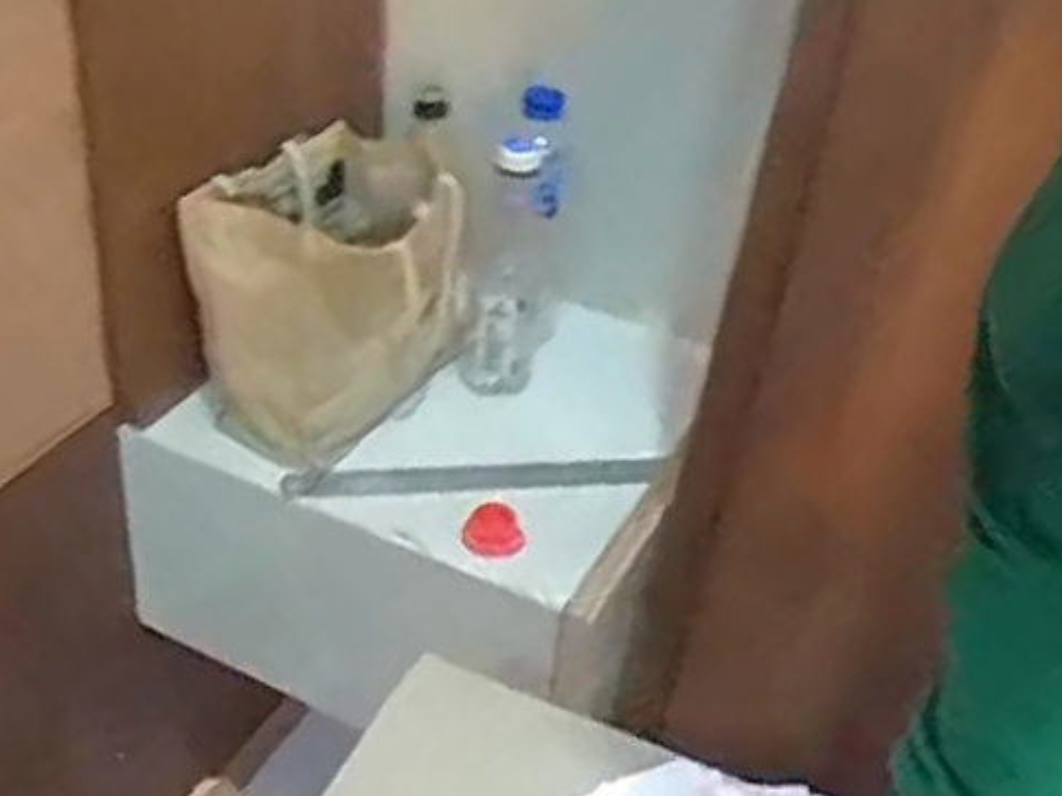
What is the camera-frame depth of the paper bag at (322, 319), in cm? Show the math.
Edges: (331, 123), (329, 465)
True span across the line of sight ≈ 24.8 cm
Span in pixels = √((331 - 329)² + (465 - 123)²) = 342 px
Focal length ≈ 1310 px
Distance = focal length · true span / span in pixels = 1310 · 24.8 / 342 = 95.0 cm
